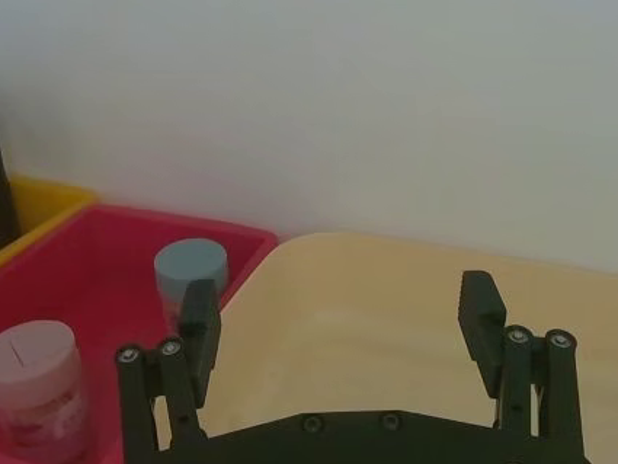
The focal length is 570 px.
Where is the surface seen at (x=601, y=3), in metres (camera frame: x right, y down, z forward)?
(0.159, -0.124, 0.298)

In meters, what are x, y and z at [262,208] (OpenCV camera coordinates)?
(-0.038, -0.020, 0.471)

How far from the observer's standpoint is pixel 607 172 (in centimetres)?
34.6

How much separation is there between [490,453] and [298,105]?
330 millimetres

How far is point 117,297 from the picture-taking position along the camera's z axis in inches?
19.27

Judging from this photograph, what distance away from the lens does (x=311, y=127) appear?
1.360 ft

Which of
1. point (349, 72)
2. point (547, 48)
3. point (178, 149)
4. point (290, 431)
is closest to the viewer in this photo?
point (290, 431)

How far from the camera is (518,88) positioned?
1.116ft

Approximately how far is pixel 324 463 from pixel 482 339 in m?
0.065

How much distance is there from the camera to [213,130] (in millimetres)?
452

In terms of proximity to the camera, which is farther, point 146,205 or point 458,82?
point 146,205

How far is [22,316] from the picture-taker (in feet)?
1.416

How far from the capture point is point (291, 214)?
0.463m

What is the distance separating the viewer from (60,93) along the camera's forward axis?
0.492m

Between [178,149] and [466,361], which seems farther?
[178,149]

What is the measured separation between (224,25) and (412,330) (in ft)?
0.878

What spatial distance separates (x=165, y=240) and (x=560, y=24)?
334mm

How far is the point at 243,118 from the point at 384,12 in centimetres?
14.0

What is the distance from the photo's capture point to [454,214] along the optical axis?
0.404 meters

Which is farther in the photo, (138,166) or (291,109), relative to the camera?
(138,166)

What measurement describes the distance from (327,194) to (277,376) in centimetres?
13.9

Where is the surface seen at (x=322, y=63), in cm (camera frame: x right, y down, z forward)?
(0.9, -11.6, 38.5)

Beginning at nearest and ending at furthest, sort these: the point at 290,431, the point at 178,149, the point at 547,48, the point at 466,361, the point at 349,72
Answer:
the point at 290,431
the point at 547,48
the point at 349,72
the point at 466,361
the point at 178,149
